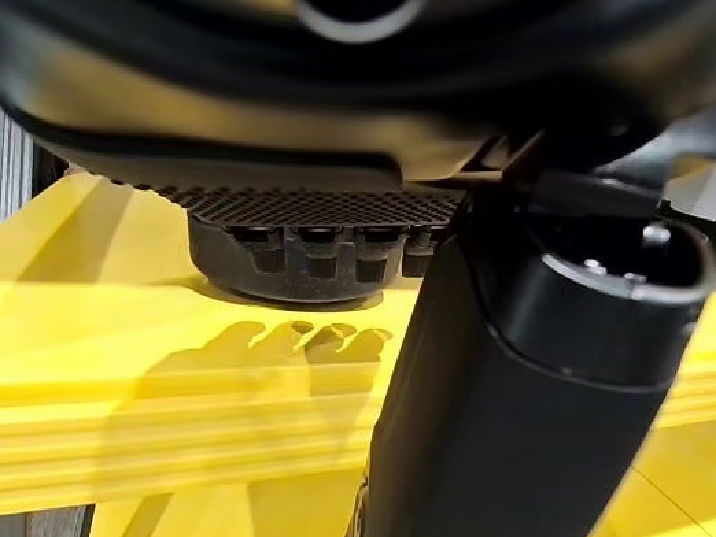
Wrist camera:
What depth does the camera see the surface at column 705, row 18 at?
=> 4.6 centimeters
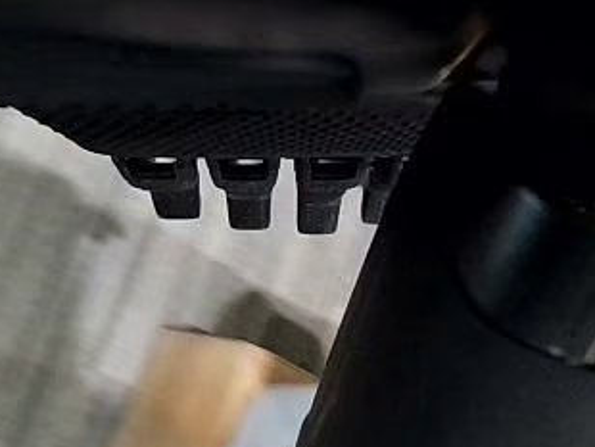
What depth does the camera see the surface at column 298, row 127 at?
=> 7.8 centimeters
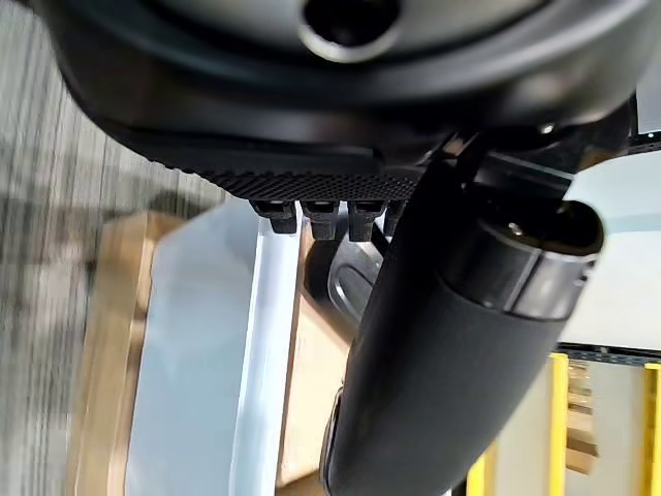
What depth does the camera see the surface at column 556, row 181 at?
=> 5.2 centimeters
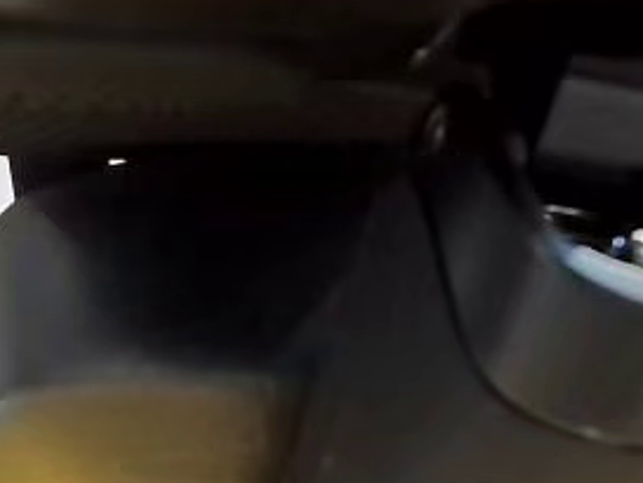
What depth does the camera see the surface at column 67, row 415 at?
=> 8.1 centimeters
